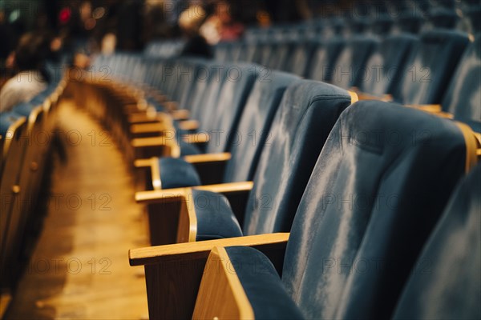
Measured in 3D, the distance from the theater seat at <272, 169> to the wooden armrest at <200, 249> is 0.36 metres.
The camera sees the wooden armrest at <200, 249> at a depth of 1.61 metres.
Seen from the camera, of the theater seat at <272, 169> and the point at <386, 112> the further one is the theater seat at <272, 169>.
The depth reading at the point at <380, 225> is 1.31 metres.
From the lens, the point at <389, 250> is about 1.30 metres away.
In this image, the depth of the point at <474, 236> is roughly 1.18 metres.
